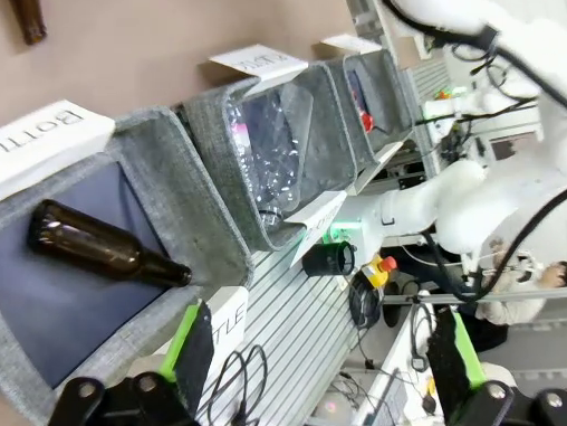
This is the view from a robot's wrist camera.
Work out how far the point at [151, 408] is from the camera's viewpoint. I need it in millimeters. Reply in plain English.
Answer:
Looks like 85 mm.
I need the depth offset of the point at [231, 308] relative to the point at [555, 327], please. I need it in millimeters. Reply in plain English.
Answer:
I'd say -2018 mm.
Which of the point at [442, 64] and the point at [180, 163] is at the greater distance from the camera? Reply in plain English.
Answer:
The farther one is the point at [442, 64].
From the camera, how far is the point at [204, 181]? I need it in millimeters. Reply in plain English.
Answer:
That's 428 mm.
